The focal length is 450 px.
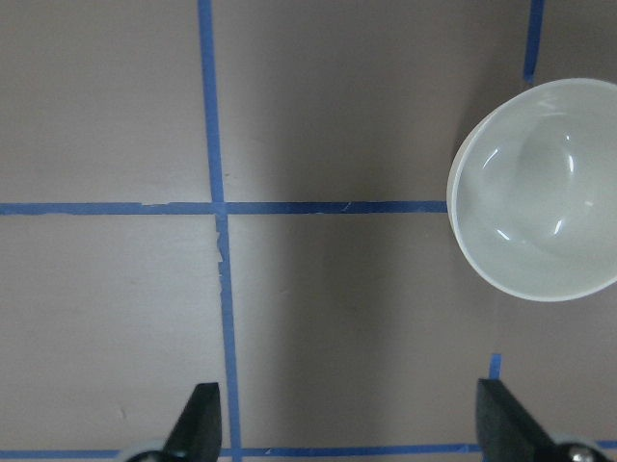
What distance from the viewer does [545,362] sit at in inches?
16.07

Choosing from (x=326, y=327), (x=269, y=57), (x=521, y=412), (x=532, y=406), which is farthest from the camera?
(x=532, y=406)

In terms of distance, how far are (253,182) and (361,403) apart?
0.23m

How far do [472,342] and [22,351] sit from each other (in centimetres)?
40.1

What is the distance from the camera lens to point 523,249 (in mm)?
367

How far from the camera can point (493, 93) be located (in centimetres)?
34.6

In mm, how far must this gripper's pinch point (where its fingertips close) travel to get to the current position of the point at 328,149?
229

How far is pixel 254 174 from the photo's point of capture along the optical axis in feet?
1.17

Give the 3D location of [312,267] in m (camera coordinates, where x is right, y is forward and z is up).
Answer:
(0.001, 0.379, -0.029)

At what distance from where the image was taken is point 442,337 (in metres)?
0.40

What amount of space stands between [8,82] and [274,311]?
27.3 cm

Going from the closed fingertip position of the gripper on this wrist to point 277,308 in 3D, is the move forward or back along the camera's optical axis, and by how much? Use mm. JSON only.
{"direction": "forward", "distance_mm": 228}

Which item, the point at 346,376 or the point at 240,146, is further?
the point at 346,376

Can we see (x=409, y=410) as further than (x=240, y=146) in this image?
Yes

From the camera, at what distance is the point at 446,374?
1.341 ft

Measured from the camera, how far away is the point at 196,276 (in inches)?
14.92

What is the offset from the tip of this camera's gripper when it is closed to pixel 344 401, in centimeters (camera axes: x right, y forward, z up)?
(1.9, 25.4, -9.9)

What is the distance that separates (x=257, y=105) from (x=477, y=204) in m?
0.19

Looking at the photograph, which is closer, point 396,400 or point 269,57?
point 269,57

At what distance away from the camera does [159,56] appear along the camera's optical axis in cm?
33.3

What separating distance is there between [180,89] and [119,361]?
0.24 metres

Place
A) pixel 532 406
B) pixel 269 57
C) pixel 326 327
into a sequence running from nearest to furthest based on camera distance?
pixel 269 57, pixel 326 327, pixel 532 406

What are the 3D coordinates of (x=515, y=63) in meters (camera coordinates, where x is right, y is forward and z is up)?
(0.156, 0.340, 0.130)

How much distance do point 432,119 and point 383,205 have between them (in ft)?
0.25

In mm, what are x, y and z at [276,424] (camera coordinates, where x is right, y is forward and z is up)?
(-33, 418, -180)

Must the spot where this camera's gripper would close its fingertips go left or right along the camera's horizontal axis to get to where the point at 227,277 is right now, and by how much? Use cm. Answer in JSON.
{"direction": "left", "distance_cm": 8.4}

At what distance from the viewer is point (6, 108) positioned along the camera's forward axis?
0.34 m
